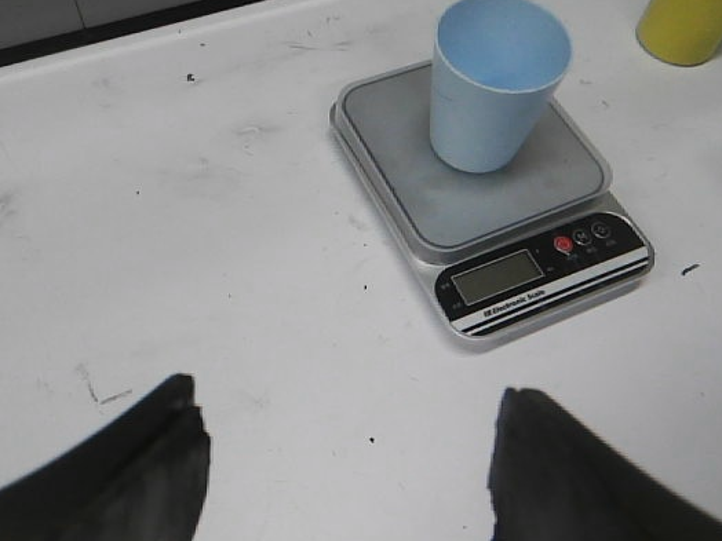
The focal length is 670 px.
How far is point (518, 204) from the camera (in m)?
0.42
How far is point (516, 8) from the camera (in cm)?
38.5
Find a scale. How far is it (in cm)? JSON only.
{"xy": [516, 248], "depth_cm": 41.6}
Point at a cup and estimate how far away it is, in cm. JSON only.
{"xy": [503, 52], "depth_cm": 40.0}
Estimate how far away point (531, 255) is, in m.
0.41
